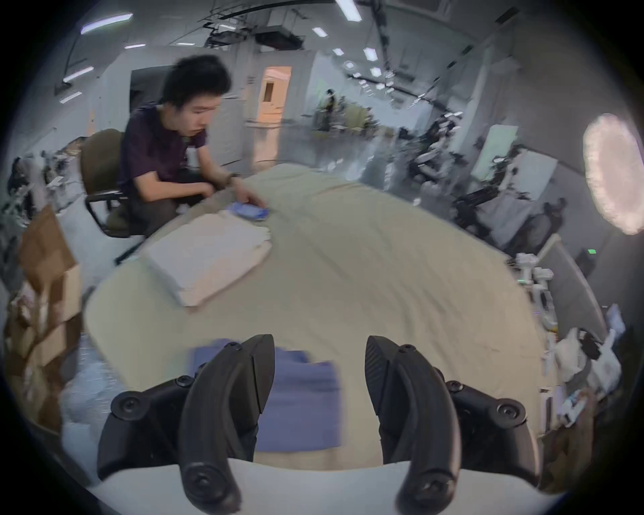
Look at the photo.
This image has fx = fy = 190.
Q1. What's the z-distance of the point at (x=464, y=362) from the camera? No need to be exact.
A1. The depth at the point at (x=464, y=362) is 13 inches.

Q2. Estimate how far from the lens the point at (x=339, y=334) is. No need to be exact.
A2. In this image, the depth of the point at (x=339, y=334) is roughly 14 inches.

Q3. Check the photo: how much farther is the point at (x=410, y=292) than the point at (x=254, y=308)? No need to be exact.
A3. Seen from the camera, the point at (x=410, y=292) lies further off than the point at (x=254, y=308) by about 5 inches.

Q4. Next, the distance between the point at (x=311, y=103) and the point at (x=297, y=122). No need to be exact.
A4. In the real scene, the point at (x=311, y=103) and the point at (x=297, y=122) are separated by 33 inches, point to point.

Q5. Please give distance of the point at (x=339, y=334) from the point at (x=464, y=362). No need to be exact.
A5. The distance from the point at (x=339, y=334) to the point at (x=464, y=362) is 14 inches.

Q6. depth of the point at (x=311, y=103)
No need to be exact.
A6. The estimated depth of the point at (x=311, y=103) from the camera is 192 inches.

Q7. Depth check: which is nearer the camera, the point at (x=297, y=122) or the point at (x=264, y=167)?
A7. Measured from the camera, the closer of the point at (x=297, y=122) and the point at (x=264, y=167) is the point at (x=264, y=167).

